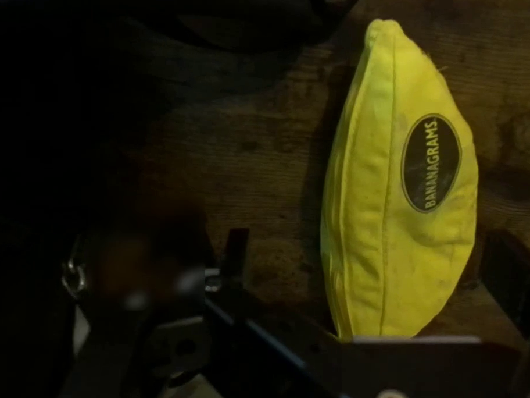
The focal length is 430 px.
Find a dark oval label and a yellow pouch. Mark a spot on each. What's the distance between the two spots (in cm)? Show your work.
Dark oval label: pixel (432, 147), depth ~ 21.5 cm
Yellow pouch: pixel (400, 181), depth ~ 22.0 cm
Offset across the image ~ 2.2 cm
Depth offset = 22.0 - 21.5 = 0.5 cm
Total distance = sqrt(offset across the image**2 + depth offset**2) = sqrt(2.2**2 + 0.5**2) = 2.3 cm
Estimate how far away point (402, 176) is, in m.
0.219
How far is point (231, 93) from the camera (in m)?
0.253
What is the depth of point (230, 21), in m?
0.197
